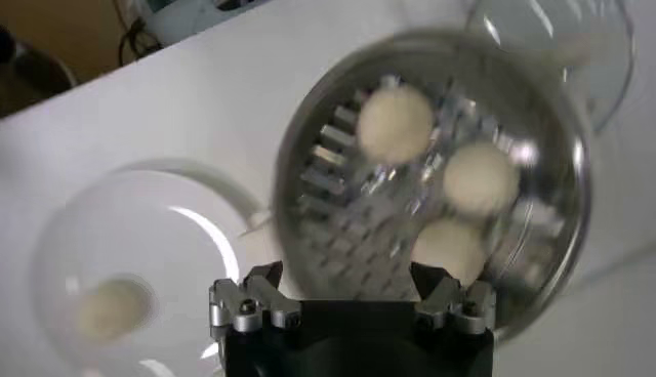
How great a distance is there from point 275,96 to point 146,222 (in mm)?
256

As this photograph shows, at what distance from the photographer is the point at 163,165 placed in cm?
47.4

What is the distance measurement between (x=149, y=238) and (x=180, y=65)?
24.8cm

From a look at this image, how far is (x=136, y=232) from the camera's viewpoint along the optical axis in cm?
47.3

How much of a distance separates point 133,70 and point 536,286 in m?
0.552

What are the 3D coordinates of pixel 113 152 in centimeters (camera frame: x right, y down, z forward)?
(-30.5, -5.3, 46.5)

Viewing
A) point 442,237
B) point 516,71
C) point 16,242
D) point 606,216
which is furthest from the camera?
point 606,216

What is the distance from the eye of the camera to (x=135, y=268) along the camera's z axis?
0.479 m

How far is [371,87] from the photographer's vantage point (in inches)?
13.37

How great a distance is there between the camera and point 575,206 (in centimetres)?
31.1

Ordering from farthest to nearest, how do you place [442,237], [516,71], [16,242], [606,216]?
1. [606,216]
2. [16,242]
3. [442,237]
4. [516,71]

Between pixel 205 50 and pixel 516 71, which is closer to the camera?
pixel 516 71

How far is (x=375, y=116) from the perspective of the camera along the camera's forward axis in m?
0.316

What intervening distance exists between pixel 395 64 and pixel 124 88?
1.222ft

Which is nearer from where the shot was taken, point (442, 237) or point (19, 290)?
point (442, 237)

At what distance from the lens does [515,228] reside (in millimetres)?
344

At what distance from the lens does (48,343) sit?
47.9cm

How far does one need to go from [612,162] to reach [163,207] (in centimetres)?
70.8

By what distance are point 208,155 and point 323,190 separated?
21.5 centimetres

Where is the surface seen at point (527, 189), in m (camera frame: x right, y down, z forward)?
(0.200, -0.001, 0.341)

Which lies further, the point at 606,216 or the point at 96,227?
the point at 606,216

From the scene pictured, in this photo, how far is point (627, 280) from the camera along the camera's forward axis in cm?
56.6

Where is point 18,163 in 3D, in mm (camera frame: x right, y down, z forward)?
(-427, -36, 455)
